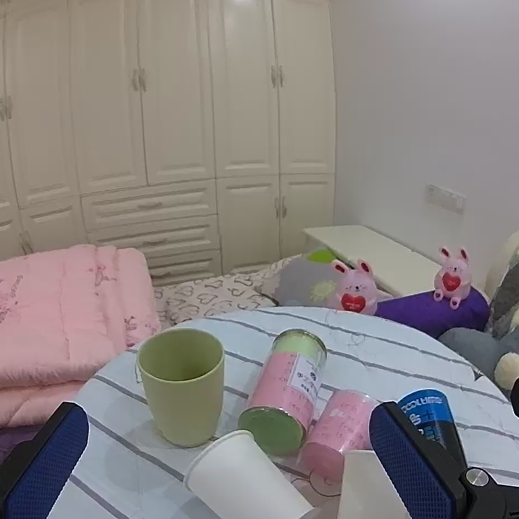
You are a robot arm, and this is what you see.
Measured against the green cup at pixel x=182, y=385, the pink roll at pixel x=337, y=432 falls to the right in the image.
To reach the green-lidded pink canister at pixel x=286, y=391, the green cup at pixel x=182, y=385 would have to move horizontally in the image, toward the right.
